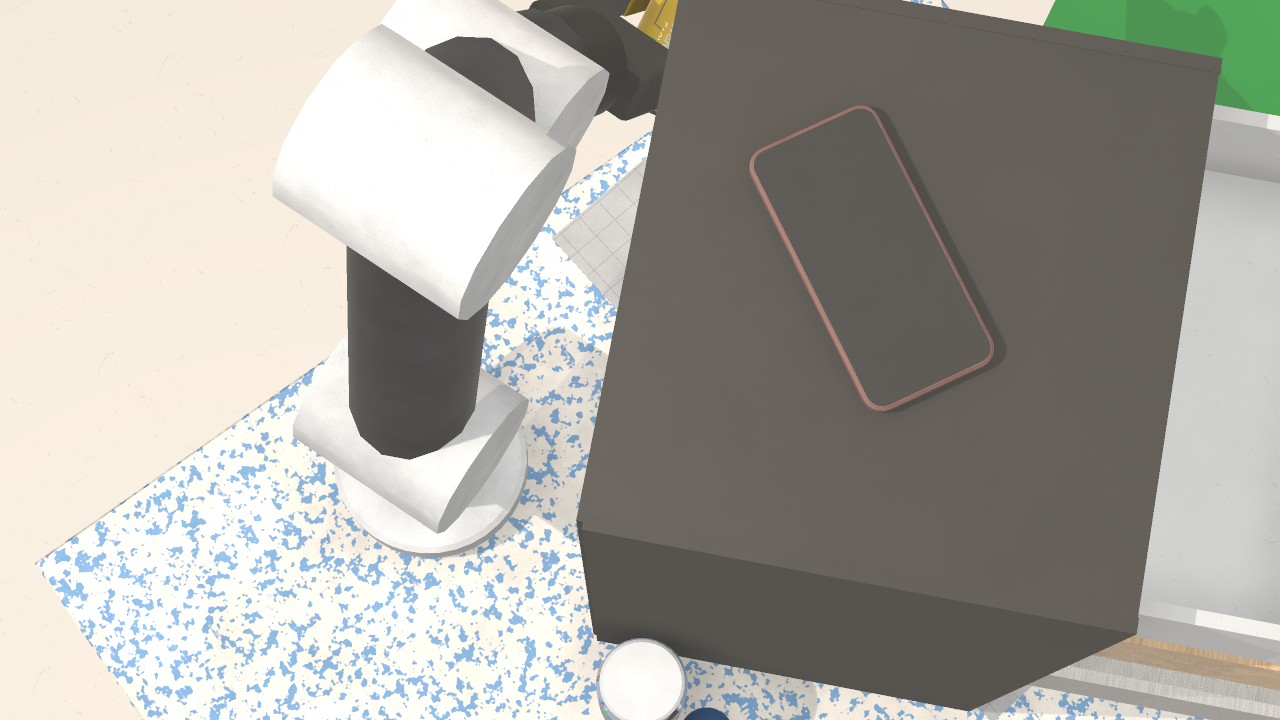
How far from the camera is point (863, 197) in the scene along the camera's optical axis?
126.4 centimetres

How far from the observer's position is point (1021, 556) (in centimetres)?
123.6

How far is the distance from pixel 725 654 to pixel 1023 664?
0.34 m

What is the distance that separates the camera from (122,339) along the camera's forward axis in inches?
108.98

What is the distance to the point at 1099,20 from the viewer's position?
8.239 feet

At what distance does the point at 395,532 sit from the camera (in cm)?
182.4

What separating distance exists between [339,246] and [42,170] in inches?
13.70

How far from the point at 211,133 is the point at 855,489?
1.71 m

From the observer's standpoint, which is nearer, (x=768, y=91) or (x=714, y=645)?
(x=768, y=91)

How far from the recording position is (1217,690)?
1705 millimetres

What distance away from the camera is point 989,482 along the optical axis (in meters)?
1.24

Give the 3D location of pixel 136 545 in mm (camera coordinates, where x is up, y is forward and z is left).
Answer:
(-138, 1857, 375)

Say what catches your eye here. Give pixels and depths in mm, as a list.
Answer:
- phone (871, 259): 1258 mm

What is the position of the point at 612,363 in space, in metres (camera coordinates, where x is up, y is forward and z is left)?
(-0.002, 1.255, 0.014)

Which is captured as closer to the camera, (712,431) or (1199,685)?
(712,431)

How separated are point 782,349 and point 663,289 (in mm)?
68

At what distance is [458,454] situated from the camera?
1.62 metres
